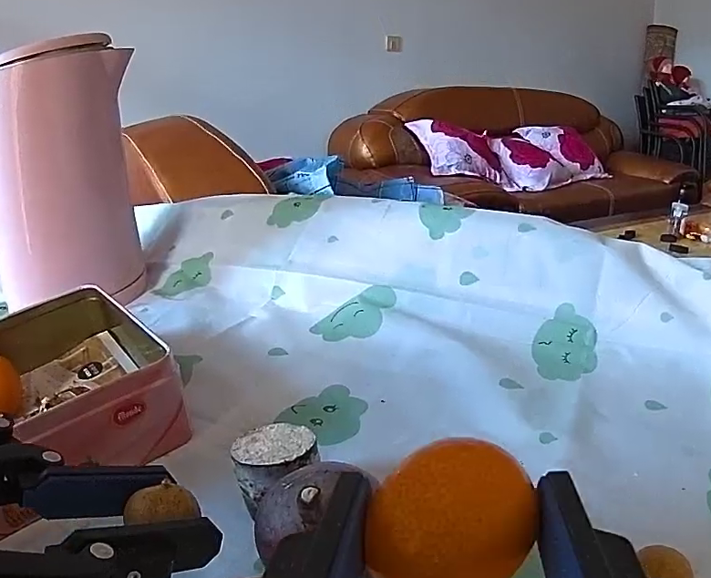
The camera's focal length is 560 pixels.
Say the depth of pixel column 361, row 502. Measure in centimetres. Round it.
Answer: 11 centimetres
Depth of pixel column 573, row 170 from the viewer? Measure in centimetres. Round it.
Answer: 275 centimetres
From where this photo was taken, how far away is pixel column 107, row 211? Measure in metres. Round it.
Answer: 0.43 metres
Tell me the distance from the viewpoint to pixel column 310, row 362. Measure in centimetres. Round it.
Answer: 34 centimetres
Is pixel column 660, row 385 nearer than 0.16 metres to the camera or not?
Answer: nope
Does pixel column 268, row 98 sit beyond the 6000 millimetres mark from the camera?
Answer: nope
